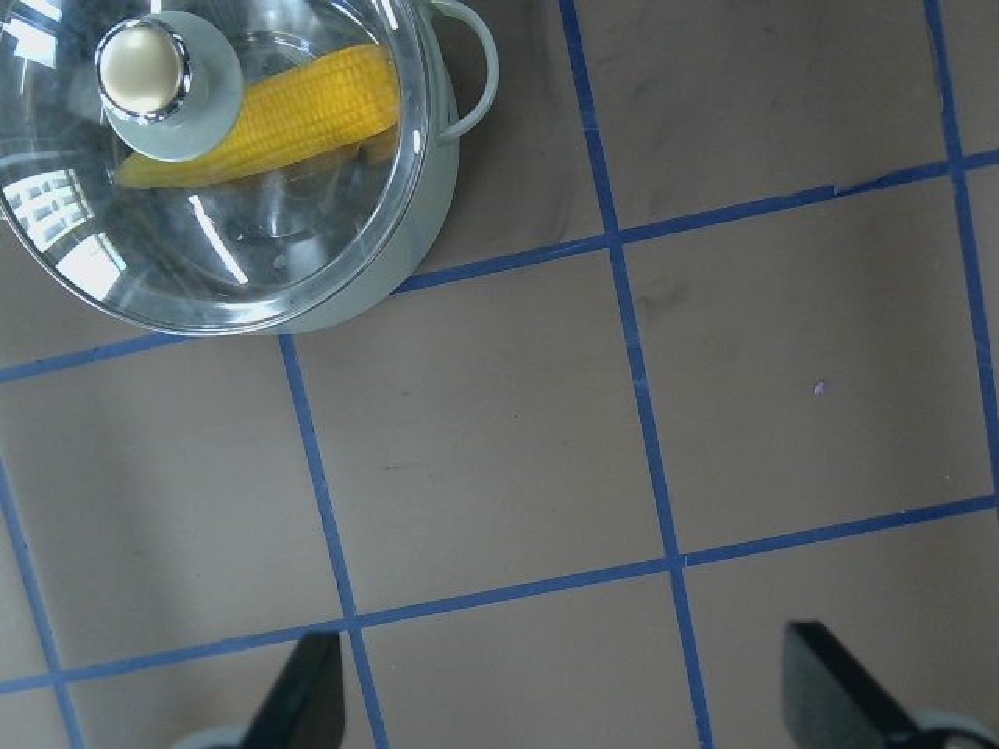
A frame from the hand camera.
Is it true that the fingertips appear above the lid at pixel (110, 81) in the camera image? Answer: No.
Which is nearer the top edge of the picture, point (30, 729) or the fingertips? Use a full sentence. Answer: The fingertips are nearer the top of the picture than point (30, 729).
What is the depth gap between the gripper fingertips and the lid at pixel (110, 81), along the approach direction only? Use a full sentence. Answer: Along the gripper's pointing direction, the lid at pixel (110, 81) lies ahead of the fingertips by 16.9 centimeters.
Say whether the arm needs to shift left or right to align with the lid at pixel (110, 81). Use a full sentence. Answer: Compared with the jaws, the lid at pixel (110, 81) is off to the left.
